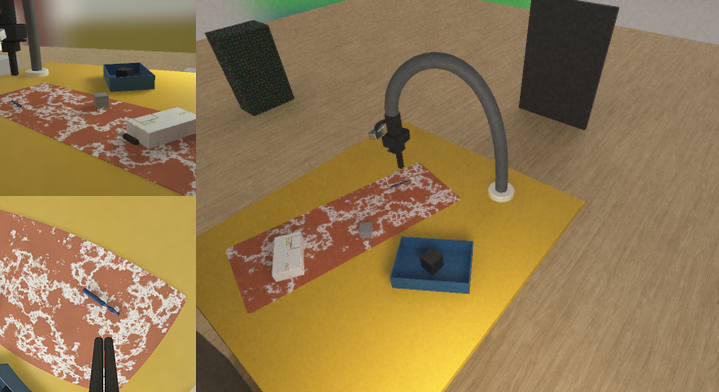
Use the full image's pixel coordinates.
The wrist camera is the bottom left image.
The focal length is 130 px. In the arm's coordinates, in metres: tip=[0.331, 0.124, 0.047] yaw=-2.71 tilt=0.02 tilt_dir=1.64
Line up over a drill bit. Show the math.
Drill bit: pixel (99, 300)
Going straight down, the gripper lands at: (103, 312)
Error right in the picture: about -0.006 m
Error up in the picture: about 0.020 m
Picture right, in the arm's axes = (cos(yaw), sin(yaw)) = (cos(-2.71), sin(-2.71)) = (-0.908, -0.418)
Picture up, in the arm's axes = (-sin(yaw), cos(yaw)) = (0.418, -0.908)
Move = error right * picture right + error up * picture up = -0.006 * (-0.908, -0.418) + 0.020 * (0.418, -0.908) = (0.014, -0.016) m
Goal = tip + move = (0.331, 0.124) + (0.014, -0.016) = (0.345, 0.108) m
Distance to move = sqrt(0.014^2 + (-0.016)^2) = 0.021 m
Lined up before the move (within 0.02 m)? 0.021 >= 0.02, so no
